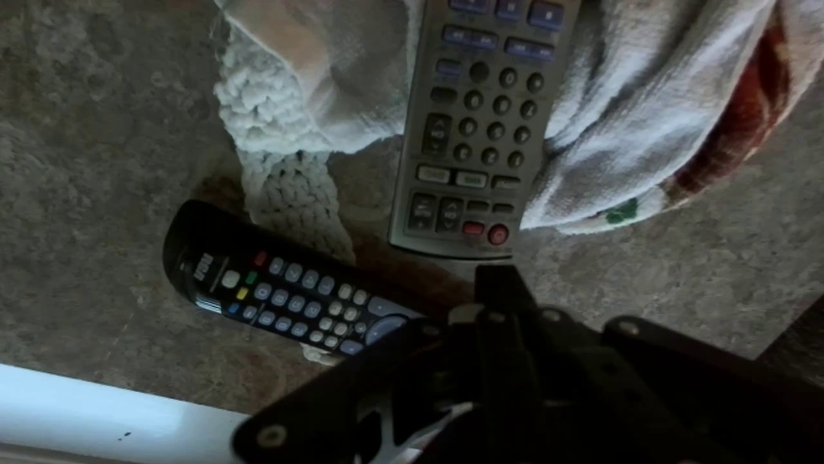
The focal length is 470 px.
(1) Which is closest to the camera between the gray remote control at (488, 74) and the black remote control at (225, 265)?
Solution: the gray remote control
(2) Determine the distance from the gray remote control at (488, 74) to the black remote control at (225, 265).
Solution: approximately 0.138 m
